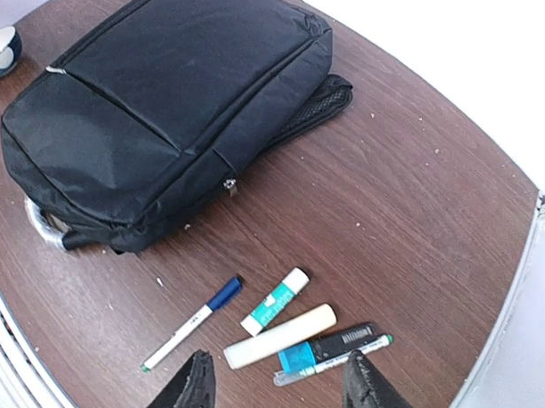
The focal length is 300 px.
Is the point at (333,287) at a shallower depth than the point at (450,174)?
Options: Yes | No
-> Yes
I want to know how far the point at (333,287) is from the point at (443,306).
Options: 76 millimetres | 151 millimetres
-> 151 millimetres
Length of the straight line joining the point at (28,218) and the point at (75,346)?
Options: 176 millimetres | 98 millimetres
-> 176 millimetres
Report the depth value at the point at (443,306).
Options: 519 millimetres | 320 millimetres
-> 320 millimetres
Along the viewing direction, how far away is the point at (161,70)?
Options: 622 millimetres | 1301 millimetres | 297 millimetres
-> 297 millimetres
